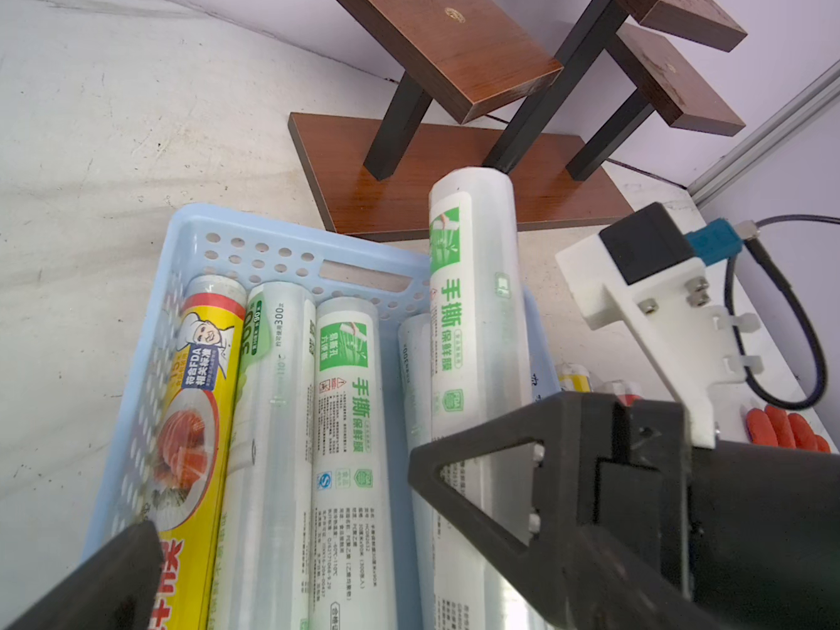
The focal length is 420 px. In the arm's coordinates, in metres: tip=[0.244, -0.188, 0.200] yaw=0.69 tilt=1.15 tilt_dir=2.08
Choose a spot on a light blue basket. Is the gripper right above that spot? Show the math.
Light blue basket: pixel (251, 248)
Spot straight below the gripper: (259, 599)
Offset right in the picture ≈ -0.038 m
Offset up in the picture ≈ 0.171 m
Picture right, in the arm's axes = (cos(yaw), sin(yaw)) = (cos(0.69), sin(0.69)) = (0.771, 0.637)
Picture up, in the arm's axes = (-sin(yaw), cos(yaw)) = (-0.637, 0.771)
Move = offset right · picture right + offset up · picture up = -0.038 · (0.771, 0.637) + 0.171 · (-0.637, 0.771) = (-0.138, 0.108) m
Target = tip + move = (0.244, -0.188) + (-0.138, 0.108) = (0.106, -0.080) m
Length of the move = √((-0.138)² + 0.108²) = 0.175 m
Lined up (within 0.02 m)? 0.175 ≥ 0.02, so no
